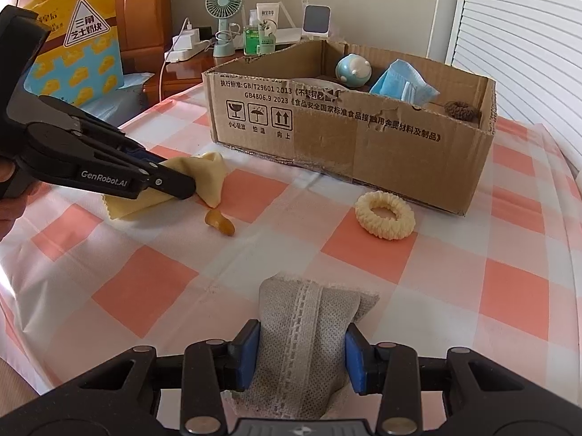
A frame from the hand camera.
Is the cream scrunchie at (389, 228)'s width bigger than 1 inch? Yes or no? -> yes
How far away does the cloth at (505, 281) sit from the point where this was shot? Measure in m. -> 0.203 meters
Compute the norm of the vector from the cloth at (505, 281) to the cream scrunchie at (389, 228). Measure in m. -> 0.093 meters
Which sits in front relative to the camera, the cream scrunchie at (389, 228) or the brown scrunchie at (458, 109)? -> the cream scrunchie
